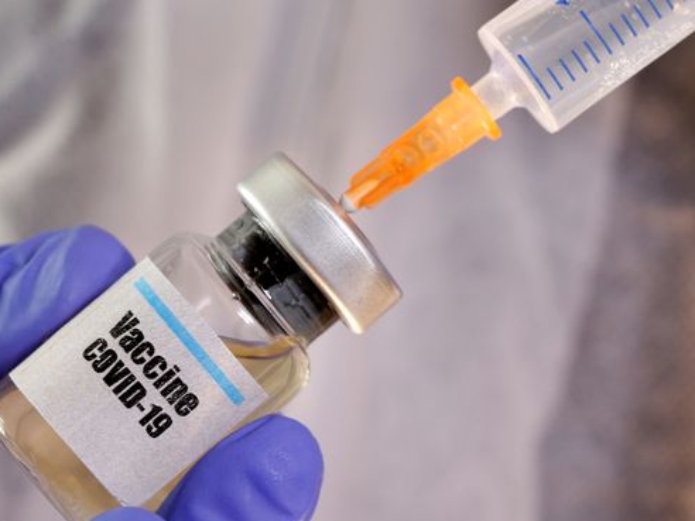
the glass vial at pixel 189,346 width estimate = 0.020 m
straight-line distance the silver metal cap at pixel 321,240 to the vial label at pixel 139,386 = 0.024 m
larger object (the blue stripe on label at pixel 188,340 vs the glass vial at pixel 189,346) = The glass vial
